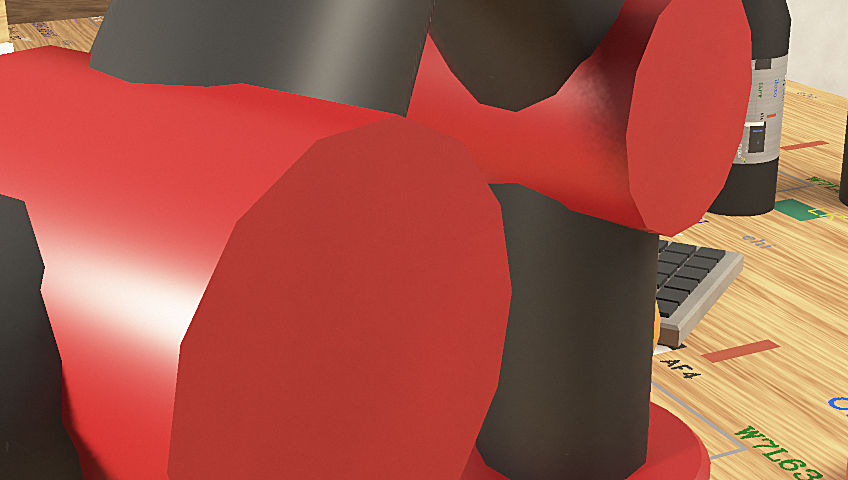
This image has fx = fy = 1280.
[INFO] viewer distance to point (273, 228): 214 millimetres.
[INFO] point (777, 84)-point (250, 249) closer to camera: Point (250, 249).
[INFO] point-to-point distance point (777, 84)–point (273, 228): 743 millimetres.
